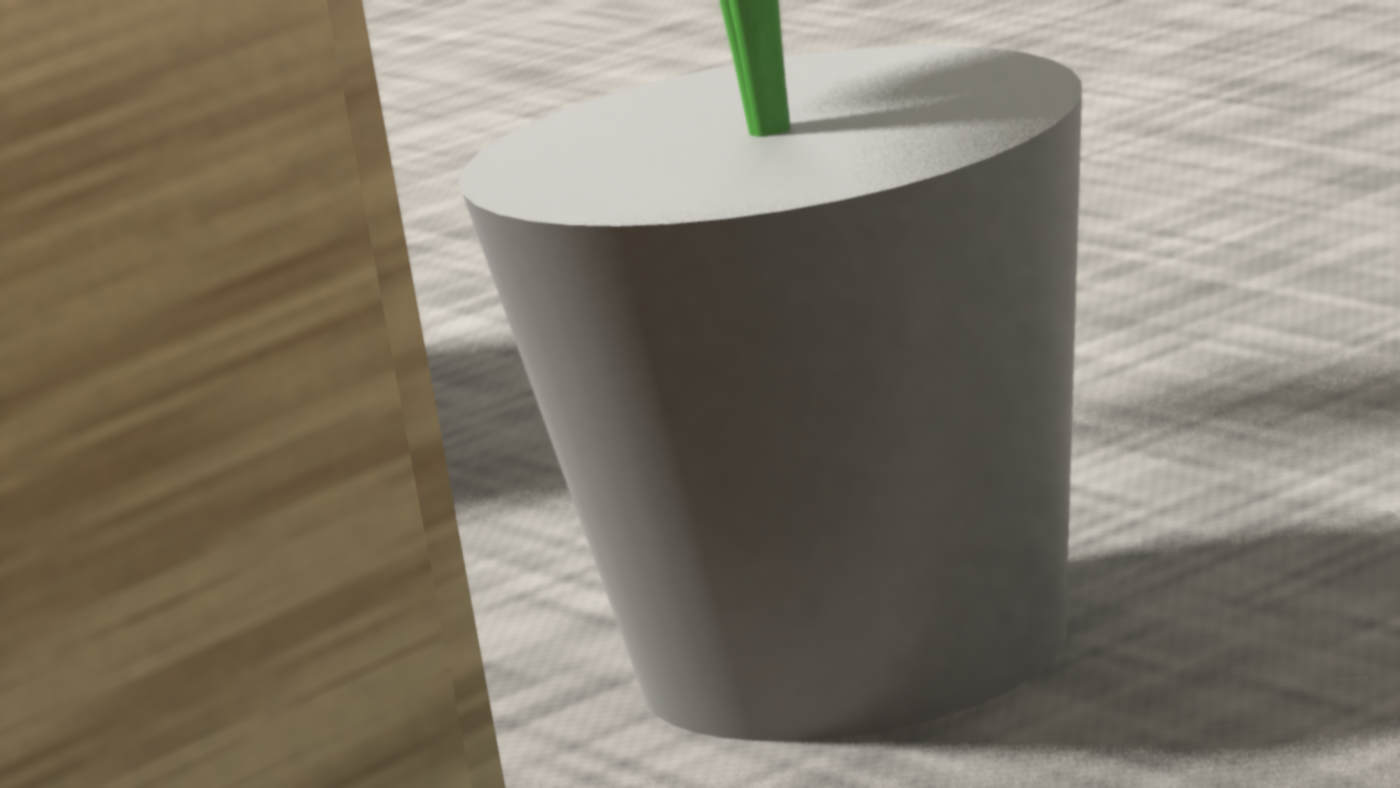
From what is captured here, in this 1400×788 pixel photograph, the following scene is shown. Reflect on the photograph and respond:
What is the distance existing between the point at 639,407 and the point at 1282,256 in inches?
8.48

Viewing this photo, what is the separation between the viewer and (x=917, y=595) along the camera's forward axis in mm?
638

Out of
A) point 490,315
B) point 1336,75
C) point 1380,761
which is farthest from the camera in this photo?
point 1336,75

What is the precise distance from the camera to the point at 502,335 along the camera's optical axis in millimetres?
848

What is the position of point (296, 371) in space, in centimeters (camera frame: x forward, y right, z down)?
(44.3, -3.5, -0.2)

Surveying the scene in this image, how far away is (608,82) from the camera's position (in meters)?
1.011

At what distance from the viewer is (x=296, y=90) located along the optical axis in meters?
0.440

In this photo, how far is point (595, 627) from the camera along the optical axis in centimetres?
70.0

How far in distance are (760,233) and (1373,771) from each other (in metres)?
0.097

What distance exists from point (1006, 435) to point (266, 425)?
21.1cm

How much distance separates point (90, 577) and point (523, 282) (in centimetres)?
21.1

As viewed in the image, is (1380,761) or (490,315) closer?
(1380,761)

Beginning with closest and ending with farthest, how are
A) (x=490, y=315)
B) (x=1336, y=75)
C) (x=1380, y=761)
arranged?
(x=1380, y=761)
(x=490, y=315)
(x=1336, y=75)

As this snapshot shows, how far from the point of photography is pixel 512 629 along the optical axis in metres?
0.705

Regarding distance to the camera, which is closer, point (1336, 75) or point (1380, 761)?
point (1380, 761)

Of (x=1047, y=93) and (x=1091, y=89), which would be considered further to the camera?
(x=1091, y=89)

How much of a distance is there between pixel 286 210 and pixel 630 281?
183mm

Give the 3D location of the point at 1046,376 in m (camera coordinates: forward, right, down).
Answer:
(0.642, 0.044, -0.002)

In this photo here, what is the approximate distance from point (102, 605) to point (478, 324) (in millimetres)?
428

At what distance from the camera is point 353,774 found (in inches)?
17.79

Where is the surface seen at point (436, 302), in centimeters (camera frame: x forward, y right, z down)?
(87.4, -4.5, -1.6)

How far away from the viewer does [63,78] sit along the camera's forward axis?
0.422 m

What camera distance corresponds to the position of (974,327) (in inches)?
24.73
